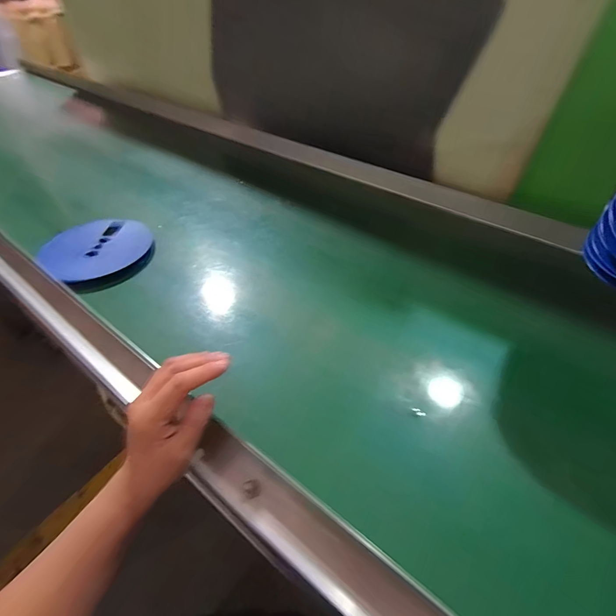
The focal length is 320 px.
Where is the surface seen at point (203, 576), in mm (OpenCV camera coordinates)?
(-246, 629, 750)

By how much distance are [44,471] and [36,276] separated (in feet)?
5.868

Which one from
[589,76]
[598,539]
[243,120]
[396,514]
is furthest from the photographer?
[243,120]

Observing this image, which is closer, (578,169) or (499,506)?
(499,506)

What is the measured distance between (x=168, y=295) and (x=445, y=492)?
49.0cm

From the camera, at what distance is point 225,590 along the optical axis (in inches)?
29.65

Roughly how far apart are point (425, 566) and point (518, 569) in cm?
10.5

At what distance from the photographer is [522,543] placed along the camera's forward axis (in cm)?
36.3

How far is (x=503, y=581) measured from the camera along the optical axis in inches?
14.04

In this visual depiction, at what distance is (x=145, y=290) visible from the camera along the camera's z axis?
1.671ft

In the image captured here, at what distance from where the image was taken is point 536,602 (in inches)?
13.02

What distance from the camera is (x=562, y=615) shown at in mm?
313

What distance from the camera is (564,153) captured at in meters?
0.707

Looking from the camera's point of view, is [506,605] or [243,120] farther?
[243,120]

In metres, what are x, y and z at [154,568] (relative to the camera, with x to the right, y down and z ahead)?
(-0.341, 0.581, 0.713)

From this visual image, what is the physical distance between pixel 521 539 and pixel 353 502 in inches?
7.91

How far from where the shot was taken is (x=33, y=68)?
130.9cm

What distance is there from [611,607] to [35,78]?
7.346 ft

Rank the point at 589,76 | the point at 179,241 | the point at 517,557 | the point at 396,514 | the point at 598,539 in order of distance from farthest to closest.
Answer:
1. the point at 589,76
2. the point at 179,241
3. the point at 396,514
4. the point at 517,557
5. the point at 598,539

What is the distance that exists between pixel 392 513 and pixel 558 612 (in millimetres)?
183

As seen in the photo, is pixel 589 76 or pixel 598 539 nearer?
pixel 598 539

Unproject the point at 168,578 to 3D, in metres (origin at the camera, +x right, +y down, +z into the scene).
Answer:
(-0.314, 0.613, 0.723)

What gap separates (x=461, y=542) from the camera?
397 mm
